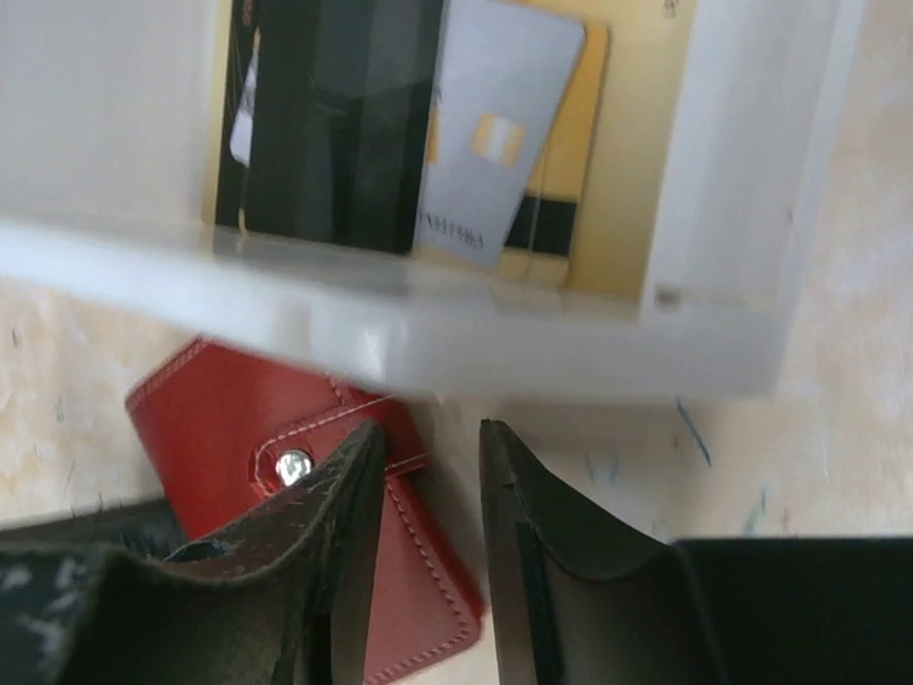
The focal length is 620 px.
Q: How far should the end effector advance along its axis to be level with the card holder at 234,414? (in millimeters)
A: Approx. 14 millimeters.
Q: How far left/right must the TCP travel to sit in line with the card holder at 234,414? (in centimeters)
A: Roughly 5.5 centimeters to the left for the card holder at 234,414.
